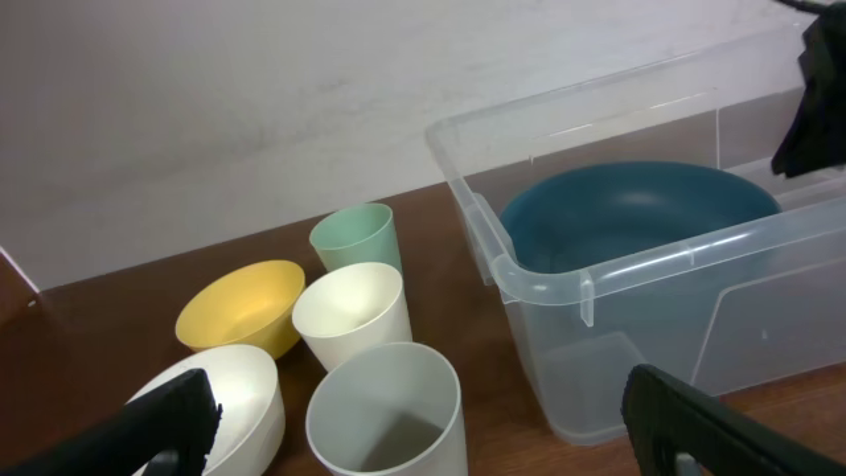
Suppose a check flags an error unless the mint cup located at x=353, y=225 sits left of the gripper from the camera's view. Would the check pass?
Yes

Suppose a robot drags the white bowl located at x=239, y=365 a little to the right. Relative to the image, is that away from the centre or toward the centre?
Toward the centre

